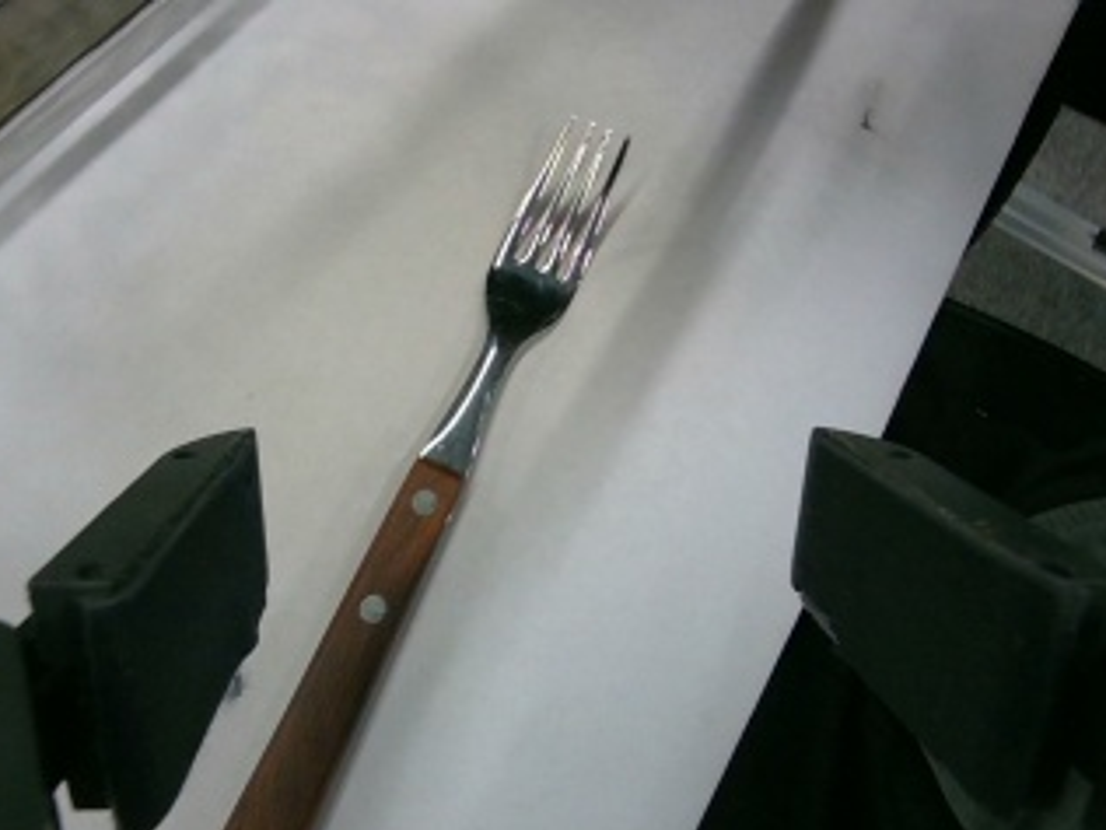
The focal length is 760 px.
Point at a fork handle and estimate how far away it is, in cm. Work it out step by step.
Pixel: (288, 793)
Edge pixels: (320, 646), (376, 674)
Size in the image = √((376 − 320)² + (674 − 646)²) = 63 px
Actual size ≈ 1.4 cm
Depth = focal length × actual size ÷ size in the image = 760 × 1.4 ÷ 63 = 16.9 cm
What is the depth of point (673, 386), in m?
0.207
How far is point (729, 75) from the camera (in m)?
0.249
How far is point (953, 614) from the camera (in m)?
0.073
